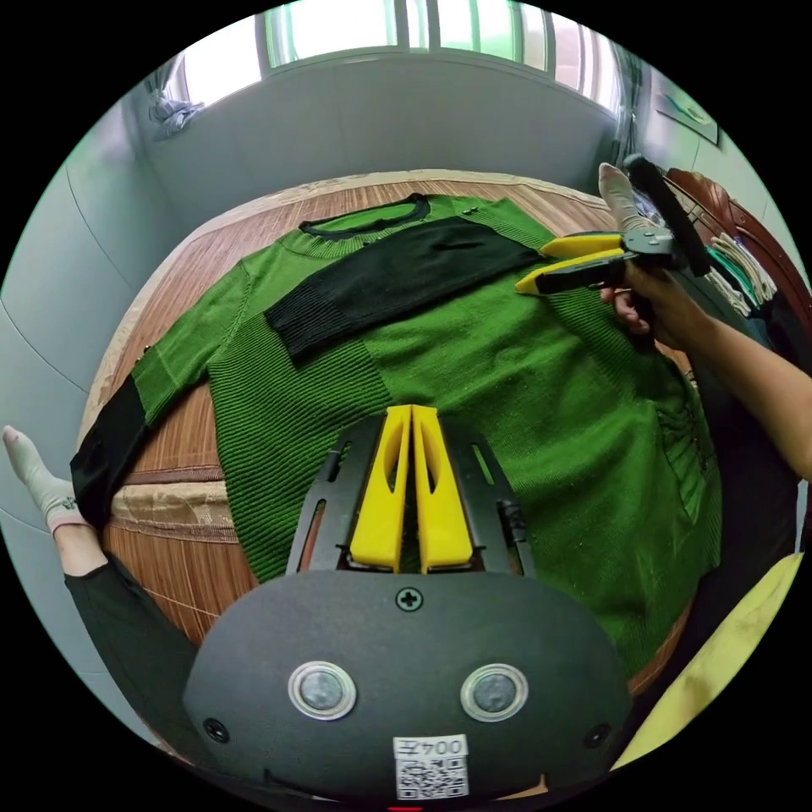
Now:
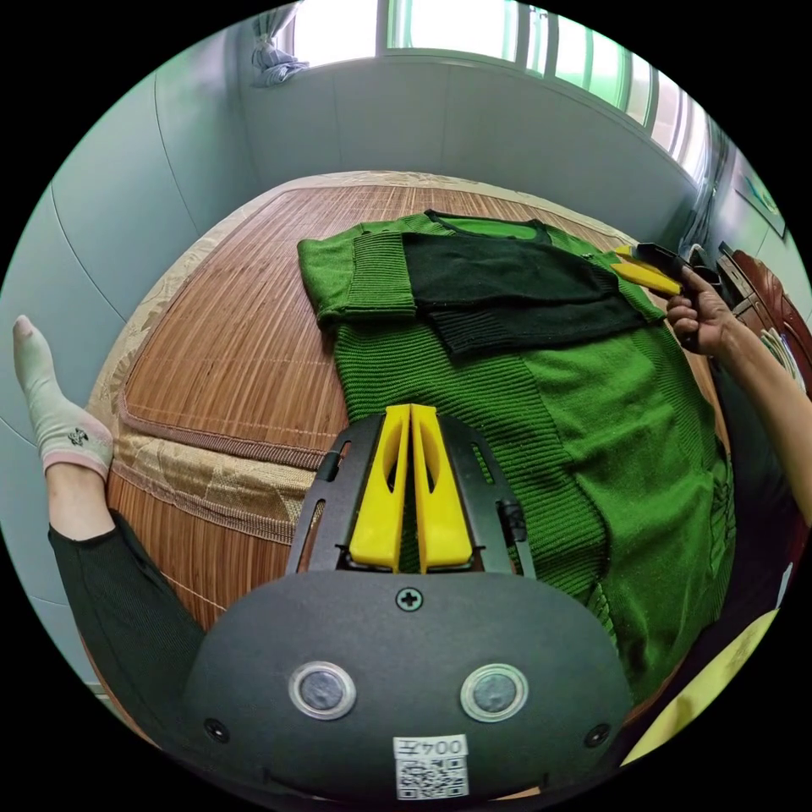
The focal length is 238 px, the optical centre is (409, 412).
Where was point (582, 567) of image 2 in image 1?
hidden
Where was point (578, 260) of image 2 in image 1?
[451, 219]
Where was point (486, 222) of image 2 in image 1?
[363, 213]
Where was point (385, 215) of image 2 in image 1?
[268, 240]
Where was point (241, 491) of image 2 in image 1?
[171, 506]
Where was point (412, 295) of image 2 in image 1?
[266, 316]
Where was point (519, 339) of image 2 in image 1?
[358, 322]
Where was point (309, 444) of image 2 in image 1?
[203, 461]
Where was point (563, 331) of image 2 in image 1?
[413, 297]
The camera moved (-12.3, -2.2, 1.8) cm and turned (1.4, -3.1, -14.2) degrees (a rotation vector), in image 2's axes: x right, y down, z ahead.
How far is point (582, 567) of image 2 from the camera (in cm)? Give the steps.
Same point in image 1: hidden, so can't triangulate
Estimated depth ≈ 12.3 cm
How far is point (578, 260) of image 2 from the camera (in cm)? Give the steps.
Same point in image 1: (451, 219)
Lens distortion: too large to triangulate
Estimated depth ≈ 28.2 cm
